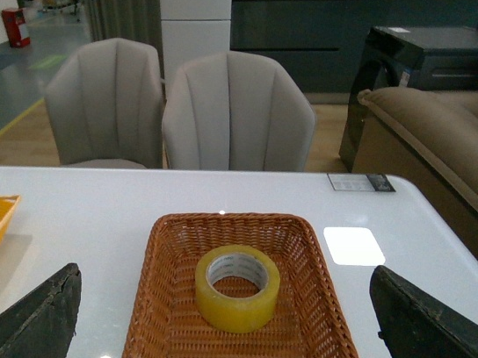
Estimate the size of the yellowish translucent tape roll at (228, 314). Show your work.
Physical size ≈ 11.8 cm
Edges: (237, 245), (237, 332)
Size in pixels = 332 - 245 = 87 px
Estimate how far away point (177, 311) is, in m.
0.48
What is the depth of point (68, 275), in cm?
9.0
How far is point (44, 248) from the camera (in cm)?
60.5
